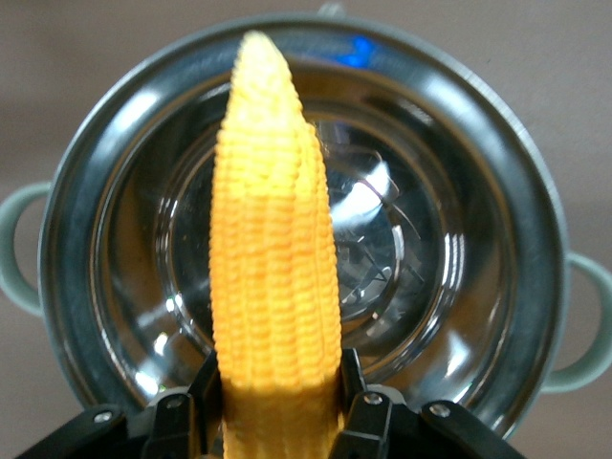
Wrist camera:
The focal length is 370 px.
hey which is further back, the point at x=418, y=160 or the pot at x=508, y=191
the point at x=418, y=160
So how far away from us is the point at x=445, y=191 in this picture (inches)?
~9.0 in
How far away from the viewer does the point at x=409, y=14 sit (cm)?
~25.8 cm
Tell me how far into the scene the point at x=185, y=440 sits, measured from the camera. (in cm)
~9.0 cm
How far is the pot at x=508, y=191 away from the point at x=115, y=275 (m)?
~0.213 m
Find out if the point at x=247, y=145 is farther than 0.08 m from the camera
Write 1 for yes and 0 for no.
1
